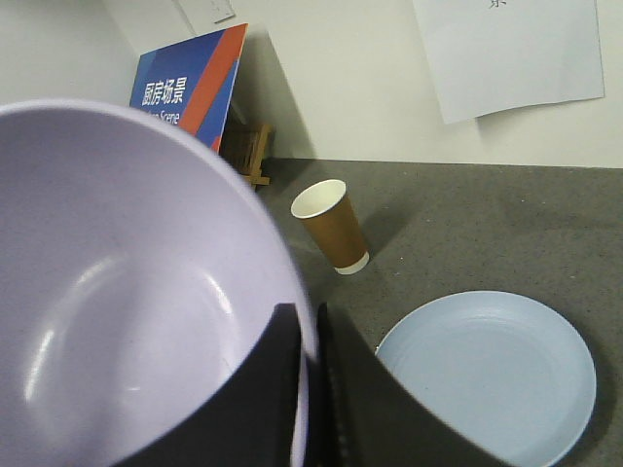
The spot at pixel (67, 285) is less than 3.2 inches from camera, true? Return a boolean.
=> false
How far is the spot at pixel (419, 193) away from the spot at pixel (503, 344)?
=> 14.6 inches
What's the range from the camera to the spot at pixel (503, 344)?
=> 20.3 inches
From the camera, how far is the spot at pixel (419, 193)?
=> 33.0 inches
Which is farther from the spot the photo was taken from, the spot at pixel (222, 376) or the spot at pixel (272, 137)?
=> the spot at pixel (272, 137)
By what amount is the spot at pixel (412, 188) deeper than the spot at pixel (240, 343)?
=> 27.9 inches
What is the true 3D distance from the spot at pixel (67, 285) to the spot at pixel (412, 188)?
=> 29.4 inches
